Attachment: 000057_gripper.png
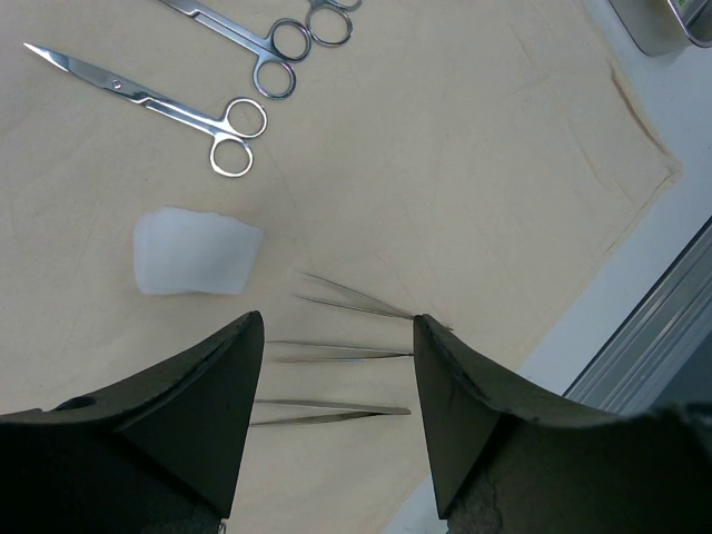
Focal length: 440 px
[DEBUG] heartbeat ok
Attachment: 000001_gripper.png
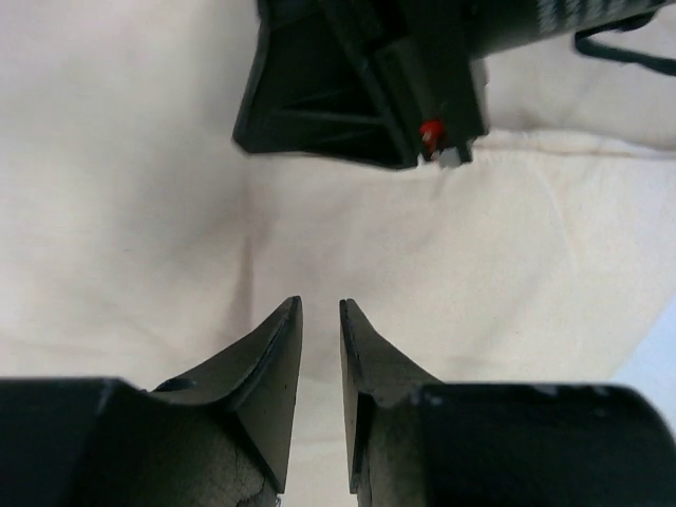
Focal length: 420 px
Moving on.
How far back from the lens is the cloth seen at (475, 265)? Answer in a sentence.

Relative to the camera, the cloth seen at (475, 265) sits at a depth of 26.8 centimeters.

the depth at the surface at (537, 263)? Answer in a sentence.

From the lens, the surface at (537, 263) is about 28.4 centimeters away.

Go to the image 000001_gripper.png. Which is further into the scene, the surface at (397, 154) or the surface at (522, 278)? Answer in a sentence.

Ranking the surface at (397, 154) and the surface at (522, 278) by depth, the farther comes out as the surface at (522, 278).

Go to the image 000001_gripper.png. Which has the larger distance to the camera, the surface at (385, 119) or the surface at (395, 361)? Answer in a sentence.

Comparing how far the surface at (385, 119) and the surface at (395, 361) are from the camera, the farther is the surface at (385, 119).

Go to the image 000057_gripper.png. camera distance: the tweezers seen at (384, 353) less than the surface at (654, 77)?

Yep.

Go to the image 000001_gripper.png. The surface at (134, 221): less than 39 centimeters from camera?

Yep.

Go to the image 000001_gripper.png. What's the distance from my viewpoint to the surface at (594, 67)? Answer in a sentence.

The range from the camera to the surface at (594, 67) is 26.4 centimeters.

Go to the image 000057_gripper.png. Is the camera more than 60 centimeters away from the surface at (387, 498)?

Nope.

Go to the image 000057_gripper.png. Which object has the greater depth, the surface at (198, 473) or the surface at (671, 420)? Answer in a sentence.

For the surface at (198, 473) versus the surface at (671, 420), the deeper object is the surface at (198, 473).

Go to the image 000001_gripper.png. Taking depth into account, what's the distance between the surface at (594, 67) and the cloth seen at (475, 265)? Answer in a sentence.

distance from the surface at (594, 67) to the cloth seen at (475, 265) is roughly 14.9 centimeters

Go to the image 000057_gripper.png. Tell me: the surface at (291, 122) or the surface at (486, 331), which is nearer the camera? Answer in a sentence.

Comparing how far the surface at (291, 122) and the surface at (486, 331) are from the camera, the nearer is the surface at (291, 122).

